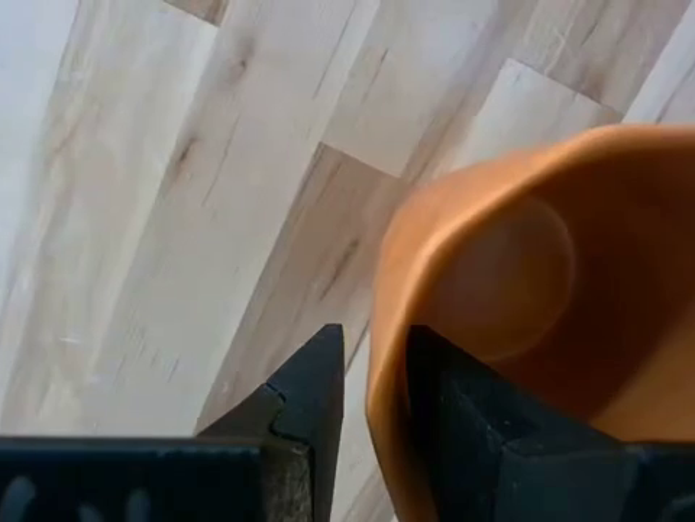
Between point column 382, row 441 and point column 135, row 157, the one lying at greater depth is point column 135, row 157.
Between point column 217, row 64 and point column 258, row 370, the one lying at greater depth is point column 258, row 370.
Between point column 646, row 287 and point column 280, row 261, the one lying at greater depth is point column 280, row 261.
The distance of point column 382, row 441 from point column 217, row 64 is about 127 millimetres.
From the viewpoint of this photo, point column 180, row 55 is 151 millimetres away.
